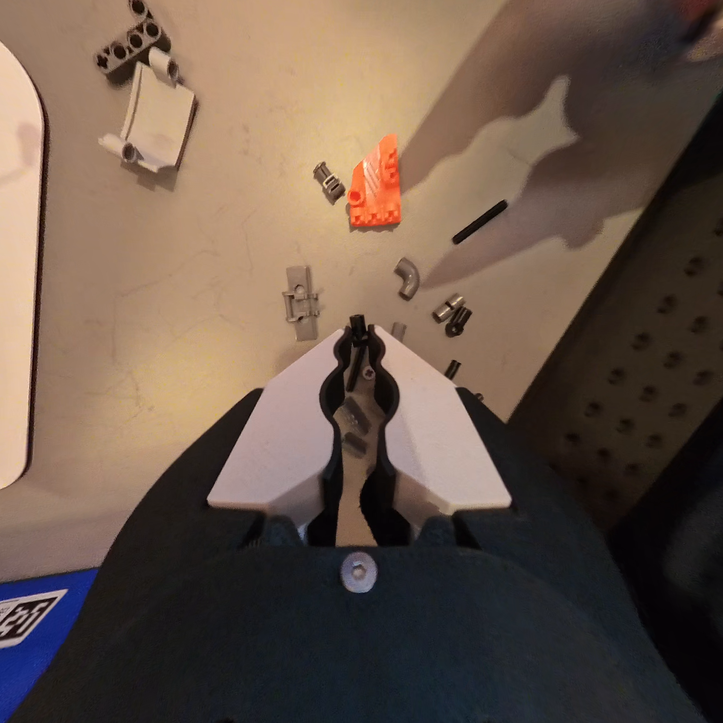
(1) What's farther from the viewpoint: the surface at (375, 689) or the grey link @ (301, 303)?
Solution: the grey link @ (301, 303)
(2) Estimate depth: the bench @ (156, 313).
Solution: about 6.3 inches
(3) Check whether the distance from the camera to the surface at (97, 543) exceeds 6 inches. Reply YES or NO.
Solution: YES
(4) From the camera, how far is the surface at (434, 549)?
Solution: about 2.0 inches
